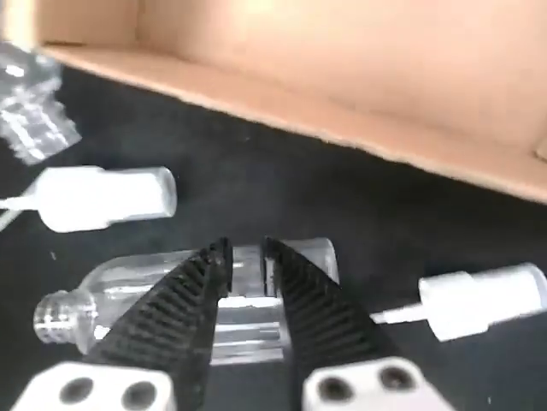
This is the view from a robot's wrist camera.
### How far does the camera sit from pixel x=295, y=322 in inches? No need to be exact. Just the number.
4

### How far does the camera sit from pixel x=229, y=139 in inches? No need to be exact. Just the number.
5

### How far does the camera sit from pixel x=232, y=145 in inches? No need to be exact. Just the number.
6

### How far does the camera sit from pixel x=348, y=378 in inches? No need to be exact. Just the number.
3

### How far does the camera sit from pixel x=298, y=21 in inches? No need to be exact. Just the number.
5

